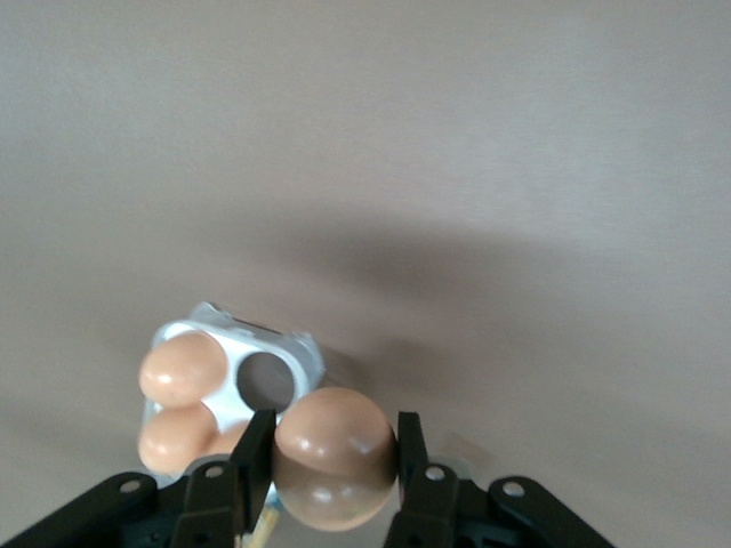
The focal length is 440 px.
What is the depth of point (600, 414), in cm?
24.7
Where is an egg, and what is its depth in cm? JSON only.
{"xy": [184, 368], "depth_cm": 24.1}
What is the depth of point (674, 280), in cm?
22.9
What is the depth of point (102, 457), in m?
0.339
